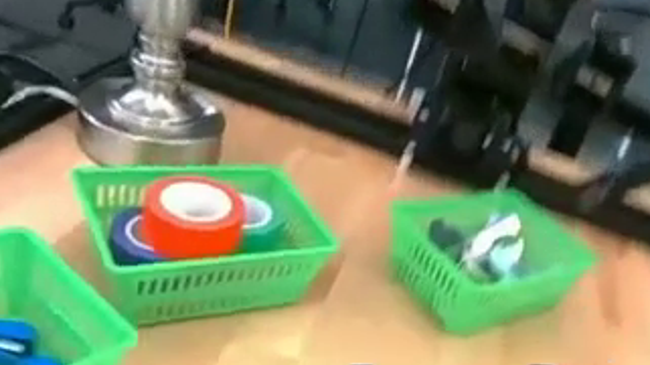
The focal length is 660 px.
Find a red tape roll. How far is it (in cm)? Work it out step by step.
Location: (193, 209)
Opposite edges: (142, 217), (244, 217)
Apparent size = 244 − 142 = 102 px
True size ≈ 6.0 cm
Distance from the camera = focal length × true size / apparent size = 660 × 6.0 / 102 = 38.8 cm
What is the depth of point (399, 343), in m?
0.48
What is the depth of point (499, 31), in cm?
51.3
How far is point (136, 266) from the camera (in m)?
0.40
